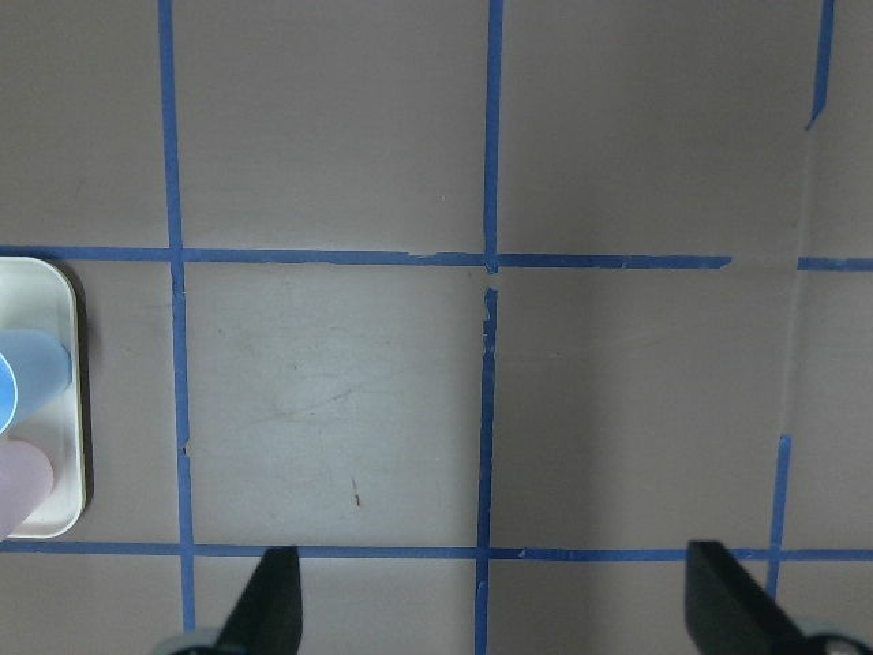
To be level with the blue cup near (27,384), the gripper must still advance 268 millimeters.
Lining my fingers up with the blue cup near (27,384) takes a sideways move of 296 millimeters to the left.
